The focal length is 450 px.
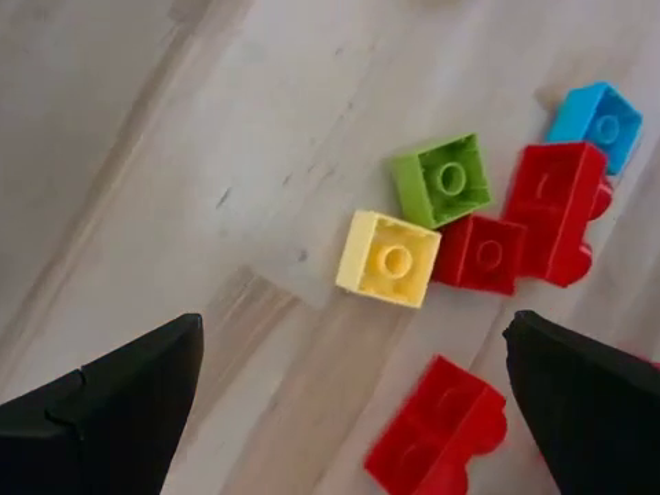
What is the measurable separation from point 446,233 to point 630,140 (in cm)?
10.5

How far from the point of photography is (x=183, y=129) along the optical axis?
0.161 metres

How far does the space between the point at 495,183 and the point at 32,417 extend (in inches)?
8.16

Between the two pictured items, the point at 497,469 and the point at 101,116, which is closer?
the point at 101,116

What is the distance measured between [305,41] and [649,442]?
0.540ft

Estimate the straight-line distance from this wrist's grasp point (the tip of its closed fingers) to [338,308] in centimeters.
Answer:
8.4

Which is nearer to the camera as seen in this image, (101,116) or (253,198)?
(101,116)

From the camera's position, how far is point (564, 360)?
0.083m

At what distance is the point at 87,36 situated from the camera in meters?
0.146

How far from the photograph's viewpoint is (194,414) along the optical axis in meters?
0.174

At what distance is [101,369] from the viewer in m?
0.074

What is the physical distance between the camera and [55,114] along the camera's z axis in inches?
5.71

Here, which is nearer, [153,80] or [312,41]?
[153,80]

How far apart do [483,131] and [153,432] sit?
0.190 m

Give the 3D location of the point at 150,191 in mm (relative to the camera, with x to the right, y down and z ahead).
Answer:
(-65, -20, 159)

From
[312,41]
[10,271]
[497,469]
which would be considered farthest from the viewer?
[497,469]

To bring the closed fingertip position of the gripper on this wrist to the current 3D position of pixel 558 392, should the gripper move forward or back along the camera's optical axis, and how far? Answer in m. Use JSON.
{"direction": "back", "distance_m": 0.024}

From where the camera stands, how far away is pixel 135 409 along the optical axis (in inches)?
2.92

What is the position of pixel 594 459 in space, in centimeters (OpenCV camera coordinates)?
(4.5, 3.6, 7.7)

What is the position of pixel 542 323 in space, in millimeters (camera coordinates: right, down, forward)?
(46, 16, 97)

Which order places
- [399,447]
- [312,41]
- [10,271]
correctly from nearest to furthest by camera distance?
1. [10,271]
2. [312,41]
3. [399,447]

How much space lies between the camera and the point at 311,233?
0.185 metres

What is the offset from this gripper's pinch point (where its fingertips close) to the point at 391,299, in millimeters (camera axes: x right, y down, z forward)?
(18, 0, 65)

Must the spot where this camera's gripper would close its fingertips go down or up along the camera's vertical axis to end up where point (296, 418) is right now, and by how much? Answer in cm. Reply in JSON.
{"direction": "down", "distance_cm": 5.4}

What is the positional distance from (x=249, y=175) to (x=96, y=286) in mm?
69

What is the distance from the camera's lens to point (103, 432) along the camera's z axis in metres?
0.065

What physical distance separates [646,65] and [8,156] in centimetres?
30.7
